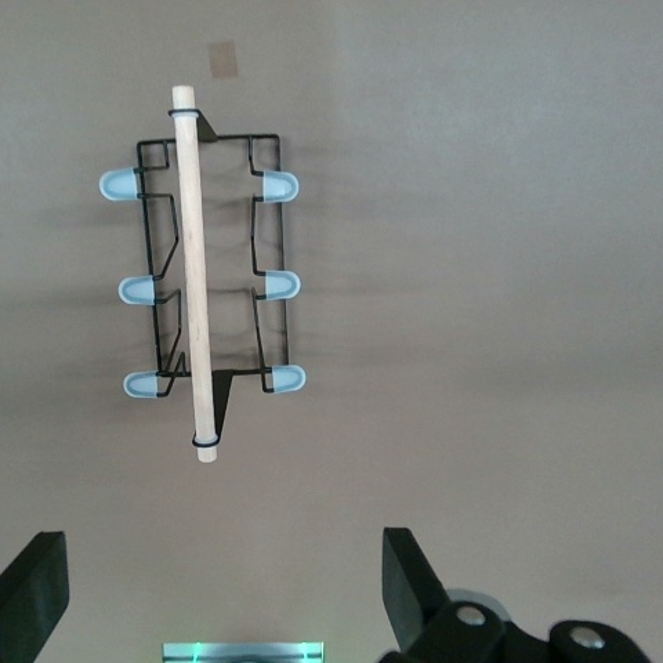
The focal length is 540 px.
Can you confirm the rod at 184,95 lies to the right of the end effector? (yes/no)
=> no
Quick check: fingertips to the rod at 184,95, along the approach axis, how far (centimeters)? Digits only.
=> 17.6
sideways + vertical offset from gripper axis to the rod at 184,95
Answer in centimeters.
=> 3.6 to the left; 19.4 up
